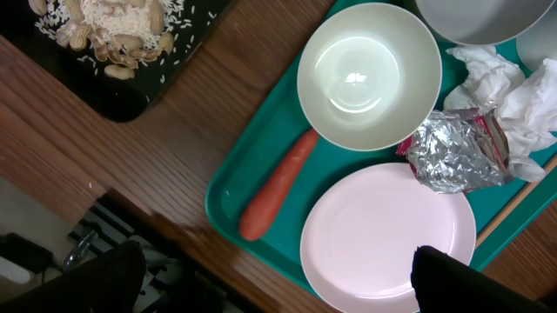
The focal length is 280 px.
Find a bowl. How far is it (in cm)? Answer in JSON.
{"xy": [370, 68], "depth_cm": 27.1}
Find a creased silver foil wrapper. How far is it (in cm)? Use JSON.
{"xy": [449, 152], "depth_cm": 25.2}
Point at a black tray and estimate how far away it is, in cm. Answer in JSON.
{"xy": [120, 99], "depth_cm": 28.0}
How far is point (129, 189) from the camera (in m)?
0.307
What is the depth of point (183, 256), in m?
0.327
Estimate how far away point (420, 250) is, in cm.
9.2
